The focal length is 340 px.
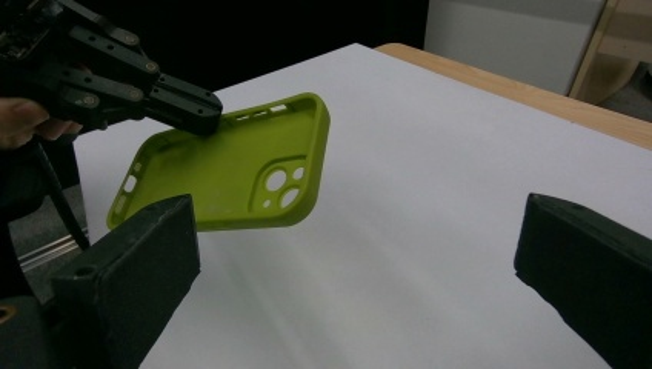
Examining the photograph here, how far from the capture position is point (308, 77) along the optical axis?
0.553m

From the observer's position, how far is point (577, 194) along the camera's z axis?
0.982ft

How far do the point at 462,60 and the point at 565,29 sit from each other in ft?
1.460

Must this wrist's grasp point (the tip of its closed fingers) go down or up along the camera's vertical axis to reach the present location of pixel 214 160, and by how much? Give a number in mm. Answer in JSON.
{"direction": "up", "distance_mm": 21}

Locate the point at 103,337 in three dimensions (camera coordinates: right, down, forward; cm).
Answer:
(-3.8, 2.7, 5.7)

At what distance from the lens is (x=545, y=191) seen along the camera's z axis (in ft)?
1.002

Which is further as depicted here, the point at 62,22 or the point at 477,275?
the point at 477,275

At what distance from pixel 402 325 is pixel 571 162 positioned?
0.251 metres

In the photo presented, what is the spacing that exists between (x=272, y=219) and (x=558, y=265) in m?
0.111

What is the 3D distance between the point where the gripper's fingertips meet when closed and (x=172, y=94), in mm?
144

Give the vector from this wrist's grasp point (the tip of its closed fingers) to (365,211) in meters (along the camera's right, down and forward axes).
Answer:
(0.028, 0.019, 0.197)

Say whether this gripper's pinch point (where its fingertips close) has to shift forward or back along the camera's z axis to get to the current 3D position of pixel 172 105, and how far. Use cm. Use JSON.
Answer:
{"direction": "forward", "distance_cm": 8.3}

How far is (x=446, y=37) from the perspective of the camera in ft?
5.313

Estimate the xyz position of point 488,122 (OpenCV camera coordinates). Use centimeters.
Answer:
(19.6, -7.5, 40.1)

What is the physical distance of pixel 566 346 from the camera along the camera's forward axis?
20.4cm

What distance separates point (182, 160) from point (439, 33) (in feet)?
5.671

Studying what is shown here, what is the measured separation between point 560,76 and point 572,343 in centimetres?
144.6

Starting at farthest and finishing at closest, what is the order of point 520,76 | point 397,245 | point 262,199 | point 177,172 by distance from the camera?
point 520,76
point 397,245
point 177,172
point 262,199

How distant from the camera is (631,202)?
0.286 meters

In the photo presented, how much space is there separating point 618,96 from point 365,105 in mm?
1750

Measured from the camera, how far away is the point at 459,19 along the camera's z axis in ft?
4.997

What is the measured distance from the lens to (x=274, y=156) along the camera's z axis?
18.4 centimetres

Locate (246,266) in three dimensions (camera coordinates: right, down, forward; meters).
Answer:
(-0.065, 0.068, 0.275)

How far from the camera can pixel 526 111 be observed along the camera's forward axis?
0.410m

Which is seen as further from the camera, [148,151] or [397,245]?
[397,245]

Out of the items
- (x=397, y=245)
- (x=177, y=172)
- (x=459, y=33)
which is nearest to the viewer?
(x=177, y=172)
